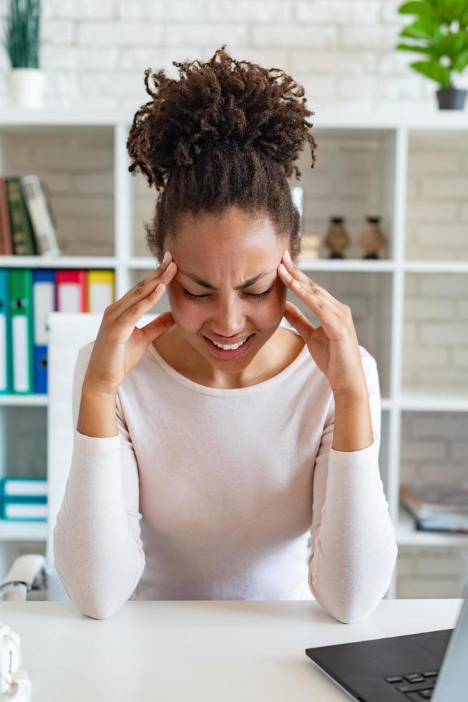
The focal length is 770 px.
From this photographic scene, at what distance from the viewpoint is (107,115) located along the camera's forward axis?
2.18m

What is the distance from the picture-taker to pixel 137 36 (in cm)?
243

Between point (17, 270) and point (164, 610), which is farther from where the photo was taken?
point (17, 270)

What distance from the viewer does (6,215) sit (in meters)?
2.25

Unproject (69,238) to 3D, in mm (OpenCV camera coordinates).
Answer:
(-539, -366, 2533)

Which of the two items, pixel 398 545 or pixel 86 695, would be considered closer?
pixel 86 695

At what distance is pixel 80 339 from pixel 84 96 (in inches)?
50.4

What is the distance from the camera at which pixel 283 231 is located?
1.16 metres

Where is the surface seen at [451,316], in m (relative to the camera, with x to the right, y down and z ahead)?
(0.71, -0.11, 2.55)

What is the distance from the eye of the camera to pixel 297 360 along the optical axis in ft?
4.17

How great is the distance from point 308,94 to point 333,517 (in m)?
1.72

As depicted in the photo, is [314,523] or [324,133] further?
[324,133]

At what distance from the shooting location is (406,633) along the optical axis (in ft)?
2.99

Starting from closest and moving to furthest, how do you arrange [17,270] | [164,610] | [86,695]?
[86,695], [164,610], [17,270]

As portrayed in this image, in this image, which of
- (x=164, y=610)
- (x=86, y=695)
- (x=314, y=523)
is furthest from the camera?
(x=314, y=523)

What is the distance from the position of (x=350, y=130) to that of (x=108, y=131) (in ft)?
2.35

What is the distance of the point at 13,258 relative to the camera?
7.33 feet

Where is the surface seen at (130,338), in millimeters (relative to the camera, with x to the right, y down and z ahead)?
(-157, -19, 1178)

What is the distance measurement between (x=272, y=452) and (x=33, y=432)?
5.07 ft

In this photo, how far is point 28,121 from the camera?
220 centimetres

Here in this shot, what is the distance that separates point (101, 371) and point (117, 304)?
0.10 metres

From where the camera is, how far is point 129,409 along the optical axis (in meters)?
1.24

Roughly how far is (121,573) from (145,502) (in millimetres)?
188
